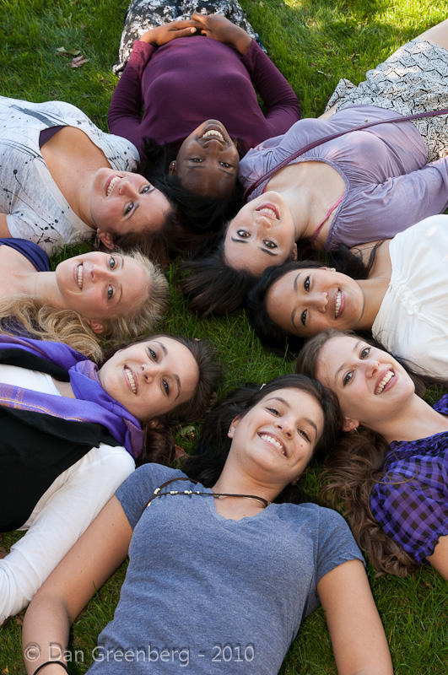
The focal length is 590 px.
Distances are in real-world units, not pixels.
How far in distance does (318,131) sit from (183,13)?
9.23 ft

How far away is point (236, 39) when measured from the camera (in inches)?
259

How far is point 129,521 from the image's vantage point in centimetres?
353

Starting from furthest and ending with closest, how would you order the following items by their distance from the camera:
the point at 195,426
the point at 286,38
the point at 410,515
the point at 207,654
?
the point at 286,38 → the point at 195,426 → the point at 410,515 → the point at 207,654

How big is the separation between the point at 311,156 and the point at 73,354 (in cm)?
275

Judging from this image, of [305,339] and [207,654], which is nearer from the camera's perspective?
[207,654]

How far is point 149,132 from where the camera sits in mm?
6051

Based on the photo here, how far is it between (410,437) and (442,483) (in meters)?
0.52

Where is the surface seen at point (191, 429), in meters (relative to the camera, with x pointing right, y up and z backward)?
(-0.25, -0.71, -4.55)

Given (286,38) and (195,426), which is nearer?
(195,426)

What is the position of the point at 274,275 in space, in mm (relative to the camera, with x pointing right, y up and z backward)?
(405, 496, -4762)

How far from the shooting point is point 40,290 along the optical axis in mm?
4809

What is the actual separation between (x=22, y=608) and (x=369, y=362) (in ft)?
8.58

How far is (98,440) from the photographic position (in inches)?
149

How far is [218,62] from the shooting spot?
628cm

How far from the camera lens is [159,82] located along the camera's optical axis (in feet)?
20.0

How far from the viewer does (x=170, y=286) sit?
17.9 feet

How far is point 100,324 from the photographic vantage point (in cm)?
491

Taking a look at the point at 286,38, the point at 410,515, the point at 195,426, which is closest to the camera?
the point at 410,515

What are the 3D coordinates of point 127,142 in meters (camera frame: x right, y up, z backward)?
(-0.97, 1.96, -5.98)

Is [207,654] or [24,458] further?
[24,458]

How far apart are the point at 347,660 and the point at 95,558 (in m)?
1.48

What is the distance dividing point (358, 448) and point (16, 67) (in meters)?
5.84
